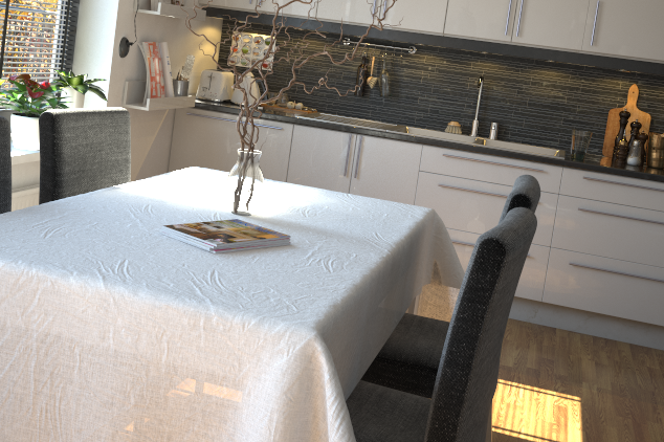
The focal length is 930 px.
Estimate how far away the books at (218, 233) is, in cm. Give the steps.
Opposite edges: (162, 228), (289, 243)
Real size ~ 32.4 cm
Size in the image = sqrt((289 - 162)**2 + (243 - 228)**2) = 128 px
Distance from the camera = focal length * real size / size in the image = 930 * 32.4 / 128 = 235.4 cm
